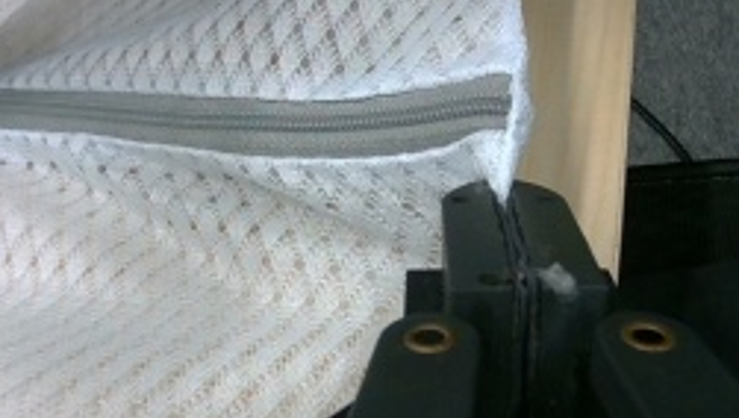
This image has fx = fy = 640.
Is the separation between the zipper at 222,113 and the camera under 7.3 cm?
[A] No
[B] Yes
[A] No
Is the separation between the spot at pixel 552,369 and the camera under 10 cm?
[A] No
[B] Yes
[B] Yes
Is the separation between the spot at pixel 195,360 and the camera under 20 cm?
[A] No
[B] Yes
[B] Yes
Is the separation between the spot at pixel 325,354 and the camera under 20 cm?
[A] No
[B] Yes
[B] Yes
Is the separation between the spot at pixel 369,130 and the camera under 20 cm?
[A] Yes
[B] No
[A] Yes
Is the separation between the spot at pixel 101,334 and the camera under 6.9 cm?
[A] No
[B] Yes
[A] No
